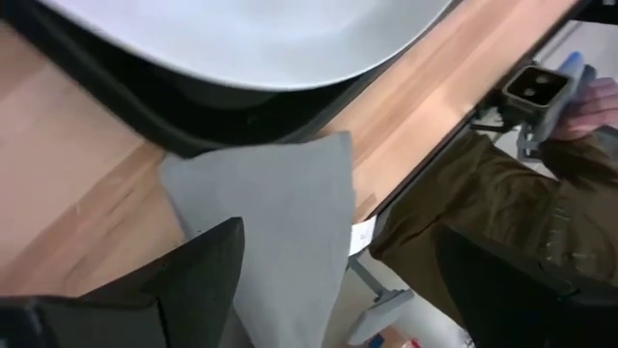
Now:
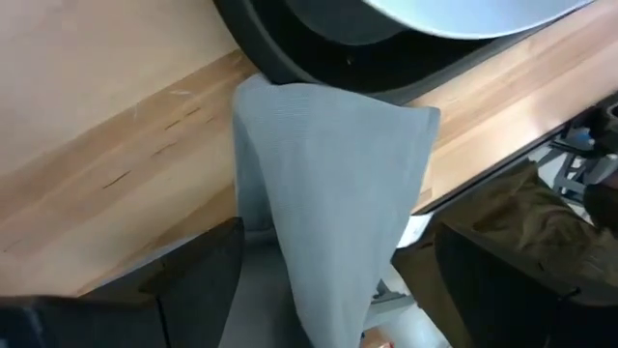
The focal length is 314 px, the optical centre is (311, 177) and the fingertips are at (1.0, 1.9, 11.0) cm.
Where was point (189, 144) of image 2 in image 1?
[134, 219]
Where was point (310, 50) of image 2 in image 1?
[212, 123]
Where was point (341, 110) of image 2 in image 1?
[252, 162]
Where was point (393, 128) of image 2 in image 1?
[306, 161]
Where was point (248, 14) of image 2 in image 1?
[145, 117]
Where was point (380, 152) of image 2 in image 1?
[299, 184]
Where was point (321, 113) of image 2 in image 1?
[235, 170]
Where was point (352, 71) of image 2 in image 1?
[256, 126]
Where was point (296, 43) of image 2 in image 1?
[198, 121]
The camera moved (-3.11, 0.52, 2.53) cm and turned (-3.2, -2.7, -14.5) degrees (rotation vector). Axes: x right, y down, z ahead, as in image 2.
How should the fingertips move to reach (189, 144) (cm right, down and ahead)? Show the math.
Same point in image 1: (134, 219)
Lens distortion: small
With the camera's turn undone = (134, 219) rotated by (3.2, 2.7, 14.5) degrees = (151, 158)
Shift in x = 151 - 189 = -38 px
Pixels from centre = 151 - 311 = -160 px
Depth = (focal length * move right - pixels from centre * move ahead) / shift = (314 * (-3.11) - (-160) * 2.53) / (-38) = (-976.54 - (-404.8)) / (-38) = -571.74 / (-38) = 15.0 cm
Right of the camera = (x - centre x) * depth / focal length = (189 - 311) * 15.0 / 314 = -5.8 cm
Down from the camera = (y - centre y) * depth / focal length = (144 - 177) * 15.0 / 314 = -1.6 cm
Offset = (right, down, depth) - fingertips = (-5.8, -1.6, 15.0) - (1.0, 1.9, 11.0) = (-6.8, -3.5, 4.0) cm
Would closing now pinch that exact spot? no
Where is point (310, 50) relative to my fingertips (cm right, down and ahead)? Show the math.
Same point in image 1: (212, 123)
Lens distortion: small
With the camera's turn undone = (212, 123) rotated by (3.2, 2.7, 14.5) degrees = (245, 84)
Shift in x = 245 - 310 = -65 px
Pixels from centre = 245 - 311 = -66 px
Depth = (focal length * move right - pixels from centre * move ahead) / shift = (314 * (-3.11) - (-66) * 2.53) / (-65) = (-976.54 - (-166.98)) / (-65) = -809.56 / (-65) = 12.5 cm
Right of the camera = (x - centre x) * depth / focal length = (310 - 311) * 12.5 / 314 = 0.0 cm
Down from the camera = (y - centre y) * depth / focal length = (50 - 177) * 12.5 / 314 = -5.1 cm
Offset = (right, down, depth) - fingertips = (0.0, -5.1, 12.5) - (1.0, 1.9, 11.0) = (-1.0, -7.0, 1.5) cm
Would closing now pinch that exact spot? no
